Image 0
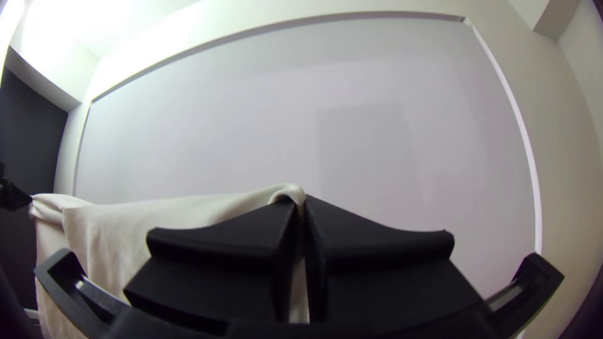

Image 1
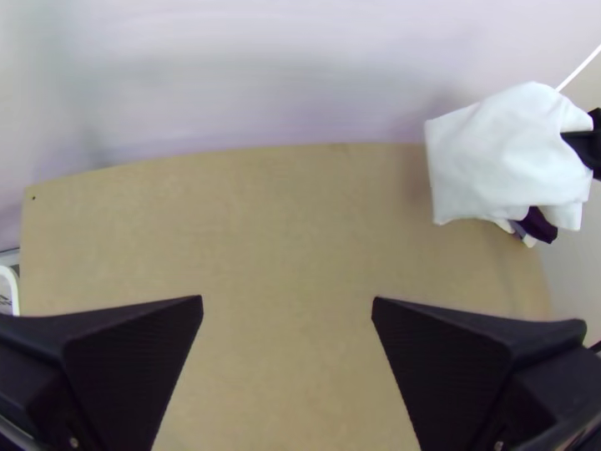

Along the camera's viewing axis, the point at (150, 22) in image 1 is 10.8 in out.
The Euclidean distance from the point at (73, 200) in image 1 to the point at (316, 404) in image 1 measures 19.0 in.
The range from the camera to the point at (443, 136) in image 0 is 18.0 in.
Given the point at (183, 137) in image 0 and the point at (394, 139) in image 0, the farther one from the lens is the point at (183, 137) in image 0.
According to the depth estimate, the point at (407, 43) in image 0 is 21.7 in from the camera.
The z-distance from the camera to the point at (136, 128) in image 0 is 23.9 in.
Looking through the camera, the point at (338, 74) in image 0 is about 21.4 in away.
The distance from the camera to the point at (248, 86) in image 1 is 18.0 in.
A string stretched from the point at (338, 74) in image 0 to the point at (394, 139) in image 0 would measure 8.7 in.
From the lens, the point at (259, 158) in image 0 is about 20.0 in away.
